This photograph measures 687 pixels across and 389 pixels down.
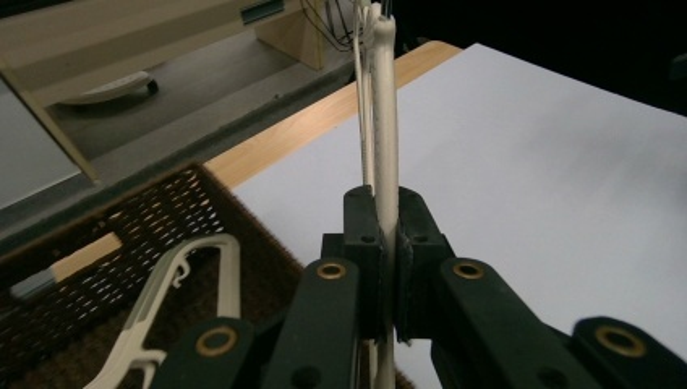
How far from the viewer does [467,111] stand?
0.564 metres

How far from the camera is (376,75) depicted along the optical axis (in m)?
0.084

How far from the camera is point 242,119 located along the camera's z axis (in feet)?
5.109

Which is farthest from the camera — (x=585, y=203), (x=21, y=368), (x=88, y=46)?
(x=88, y=46)

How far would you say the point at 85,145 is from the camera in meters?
1.473

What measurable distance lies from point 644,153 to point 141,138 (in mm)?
1634

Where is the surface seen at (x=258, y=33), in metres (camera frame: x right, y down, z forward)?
(-0.498, -0.940, 2.038)

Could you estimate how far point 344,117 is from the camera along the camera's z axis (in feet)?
1.935

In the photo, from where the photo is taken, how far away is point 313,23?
166.0 cm

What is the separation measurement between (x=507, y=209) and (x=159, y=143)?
143.7 centimetres

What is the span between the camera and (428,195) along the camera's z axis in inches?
17.59

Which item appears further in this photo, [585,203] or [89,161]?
[89,161]

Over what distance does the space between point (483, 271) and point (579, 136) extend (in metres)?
0.552

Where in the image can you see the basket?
(98, 243)

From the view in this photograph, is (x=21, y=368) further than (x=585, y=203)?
No

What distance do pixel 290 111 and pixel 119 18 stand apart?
2.317 feet

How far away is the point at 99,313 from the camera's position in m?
0.339

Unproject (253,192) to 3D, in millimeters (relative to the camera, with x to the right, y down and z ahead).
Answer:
(-118, -4, 460)
